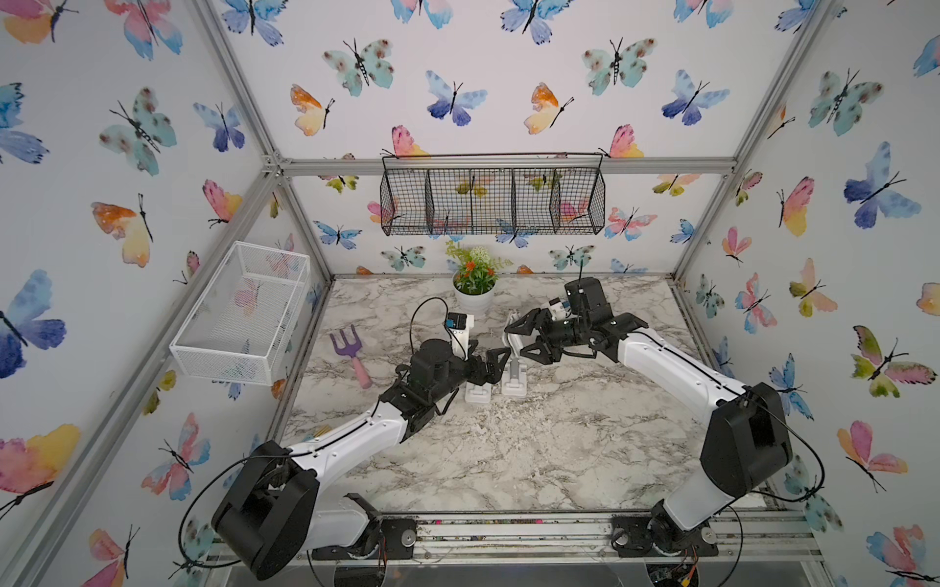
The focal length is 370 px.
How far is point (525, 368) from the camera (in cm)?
100.0
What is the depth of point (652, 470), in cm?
84.6
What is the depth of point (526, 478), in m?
0.837
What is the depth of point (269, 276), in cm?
82.1
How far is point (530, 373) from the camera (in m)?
1.003
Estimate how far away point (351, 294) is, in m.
1.189
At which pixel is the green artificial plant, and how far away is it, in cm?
(478, 275), 98.3 cm
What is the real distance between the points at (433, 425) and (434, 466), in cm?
10.0
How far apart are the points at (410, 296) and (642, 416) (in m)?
0.753
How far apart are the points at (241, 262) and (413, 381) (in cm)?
47.8
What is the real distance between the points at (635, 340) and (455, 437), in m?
0.512
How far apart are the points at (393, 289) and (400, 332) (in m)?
0.184
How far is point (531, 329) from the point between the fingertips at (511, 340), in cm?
8.3
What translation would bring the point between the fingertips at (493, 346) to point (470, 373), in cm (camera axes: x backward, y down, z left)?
8.6, 4.5, 4.7
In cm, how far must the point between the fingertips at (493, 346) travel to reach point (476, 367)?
10.9
